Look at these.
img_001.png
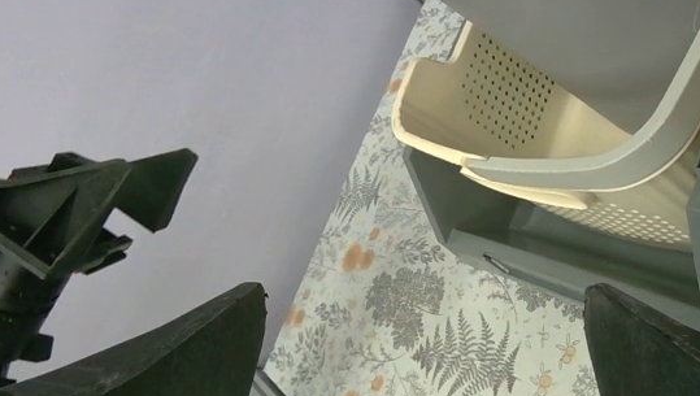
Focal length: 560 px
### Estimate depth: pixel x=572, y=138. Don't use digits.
Fifty-five centimetres

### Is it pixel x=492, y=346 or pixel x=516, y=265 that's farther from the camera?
Pixel x=492, y=346

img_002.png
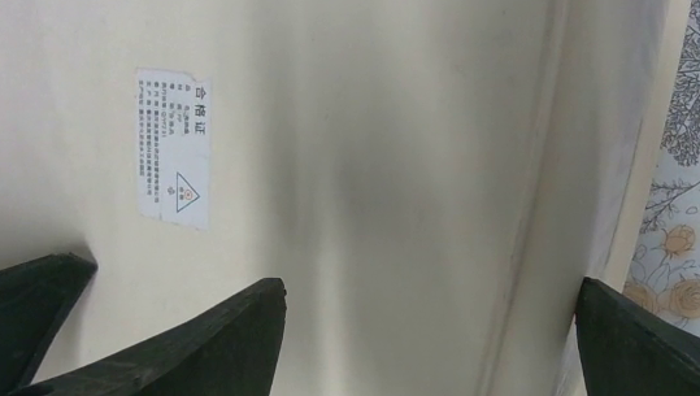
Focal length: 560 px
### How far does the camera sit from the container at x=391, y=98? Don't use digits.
Fourteen centimetres

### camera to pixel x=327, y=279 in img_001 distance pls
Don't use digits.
Eighty-seven centimetres

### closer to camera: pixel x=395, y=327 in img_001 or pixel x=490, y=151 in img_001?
Pixel x=490, y=151 in img_001

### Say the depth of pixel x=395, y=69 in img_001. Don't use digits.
Ninety-seven centimetres

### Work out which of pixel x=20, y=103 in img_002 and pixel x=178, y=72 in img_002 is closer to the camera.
Pixel x=178, y=72 in img_002

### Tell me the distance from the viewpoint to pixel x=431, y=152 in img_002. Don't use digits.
Fourteen centimetres

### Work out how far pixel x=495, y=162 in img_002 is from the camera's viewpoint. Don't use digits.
Thirteen centimetres

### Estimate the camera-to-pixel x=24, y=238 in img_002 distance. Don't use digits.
Twenty-three centimetres

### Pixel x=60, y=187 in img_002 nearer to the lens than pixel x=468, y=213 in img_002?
No

